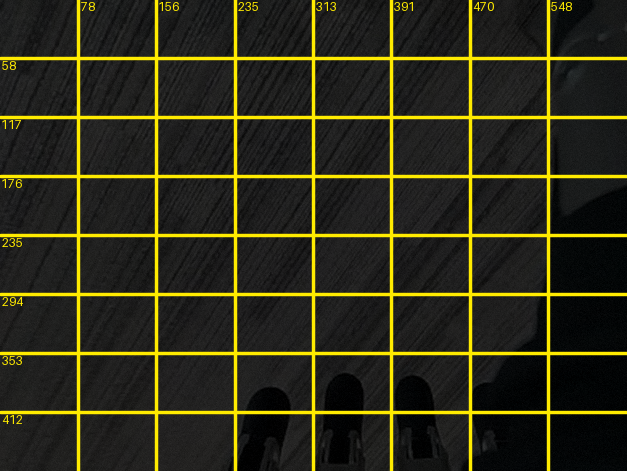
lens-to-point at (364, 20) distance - 49.0 cm
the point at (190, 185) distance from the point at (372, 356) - 29.2 cm
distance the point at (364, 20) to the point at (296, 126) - 11.8 cm
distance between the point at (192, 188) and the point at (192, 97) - 9.1 cm
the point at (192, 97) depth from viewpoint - 51.8 cm
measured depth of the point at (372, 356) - 62.4 cm
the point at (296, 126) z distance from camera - 52.5 cm
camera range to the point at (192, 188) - 55.1 cm
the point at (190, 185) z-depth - 54.9 cm
